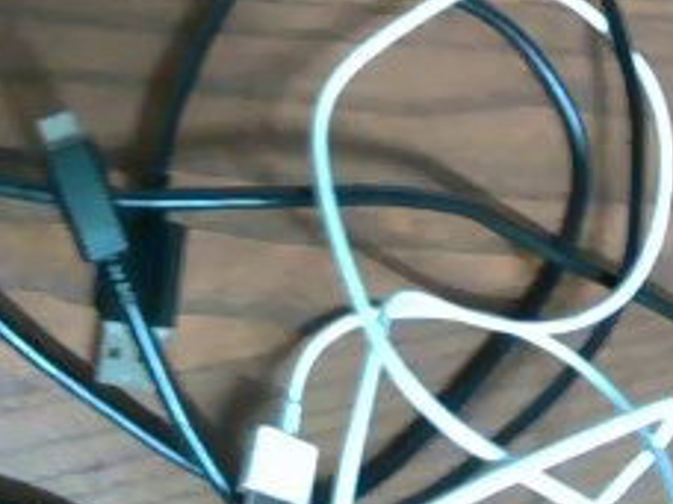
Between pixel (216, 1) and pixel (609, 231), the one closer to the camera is pixel (216, 1).
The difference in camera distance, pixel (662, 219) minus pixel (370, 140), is 40 mm.
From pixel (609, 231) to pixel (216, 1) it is 133 mm.
